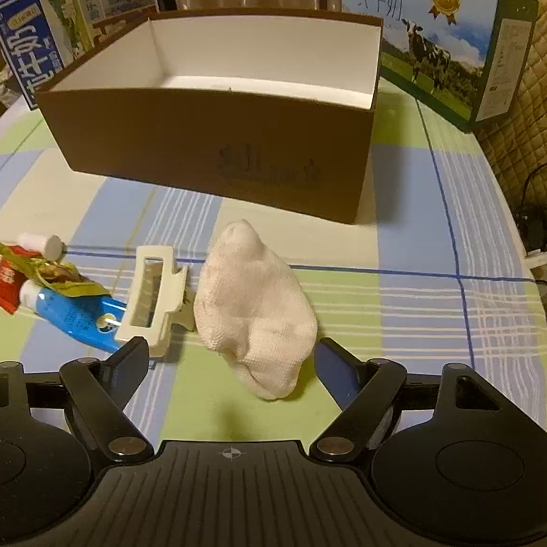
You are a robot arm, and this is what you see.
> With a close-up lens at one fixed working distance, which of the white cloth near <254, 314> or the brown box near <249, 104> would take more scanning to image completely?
The brown box.
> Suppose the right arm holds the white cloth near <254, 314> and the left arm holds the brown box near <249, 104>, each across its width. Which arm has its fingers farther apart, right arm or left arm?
Left arm.
